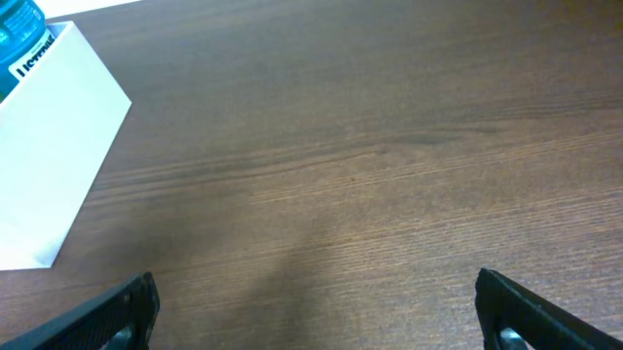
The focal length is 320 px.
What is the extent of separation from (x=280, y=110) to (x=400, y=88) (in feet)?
0.396

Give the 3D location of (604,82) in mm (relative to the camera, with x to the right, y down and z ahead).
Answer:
(269, -83, 284)

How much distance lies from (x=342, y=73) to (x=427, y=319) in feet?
0.819

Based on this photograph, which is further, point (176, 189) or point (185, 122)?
point (185, 122)

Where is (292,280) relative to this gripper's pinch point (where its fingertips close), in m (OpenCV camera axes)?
(-0.011, 0.037, 0.116)

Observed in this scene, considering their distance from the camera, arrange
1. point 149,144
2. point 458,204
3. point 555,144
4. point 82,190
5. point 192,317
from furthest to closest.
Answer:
point 149,144
point 82,190
point 555,144
point 458,204
point 192,317

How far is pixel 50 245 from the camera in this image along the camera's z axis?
9.43 inches

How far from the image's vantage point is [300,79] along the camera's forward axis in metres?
0.341

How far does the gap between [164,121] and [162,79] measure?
0.080 m

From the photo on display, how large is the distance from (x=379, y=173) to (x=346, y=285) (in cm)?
9.4

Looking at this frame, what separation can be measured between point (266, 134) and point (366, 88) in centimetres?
11.2

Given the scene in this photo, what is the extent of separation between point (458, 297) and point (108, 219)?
269 millimetres

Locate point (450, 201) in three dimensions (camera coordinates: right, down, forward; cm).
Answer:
(10.4, 2.1, 23.1)

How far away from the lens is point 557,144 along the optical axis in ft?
0.820

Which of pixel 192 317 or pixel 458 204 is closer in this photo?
pixel 192 317

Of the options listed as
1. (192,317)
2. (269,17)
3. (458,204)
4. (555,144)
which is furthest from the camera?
(269,17)

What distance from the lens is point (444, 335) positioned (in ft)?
0.592

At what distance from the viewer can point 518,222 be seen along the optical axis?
215mm

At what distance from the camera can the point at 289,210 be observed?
0.244m

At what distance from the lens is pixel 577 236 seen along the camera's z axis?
0.671 feet

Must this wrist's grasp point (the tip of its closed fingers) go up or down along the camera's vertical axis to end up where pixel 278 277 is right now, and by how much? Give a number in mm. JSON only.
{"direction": "down", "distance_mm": 35}

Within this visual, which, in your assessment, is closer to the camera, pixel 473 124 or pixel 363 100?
pixel 473 124

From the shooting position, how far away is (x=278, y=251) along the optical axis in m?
0.225

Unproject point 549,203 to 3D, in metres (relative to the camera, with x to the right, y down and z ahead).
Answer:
(0.170, 0.021, 0.221)

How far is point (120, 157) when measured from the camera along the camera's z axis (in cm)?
30.3

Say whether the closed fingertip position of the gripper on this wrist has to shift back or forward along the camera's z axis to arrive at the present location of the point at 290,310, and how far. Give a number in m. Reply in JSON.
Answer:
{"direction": "forward", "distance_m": 0.105}

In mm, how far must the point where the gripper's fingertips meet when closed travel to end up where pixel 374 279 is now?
123
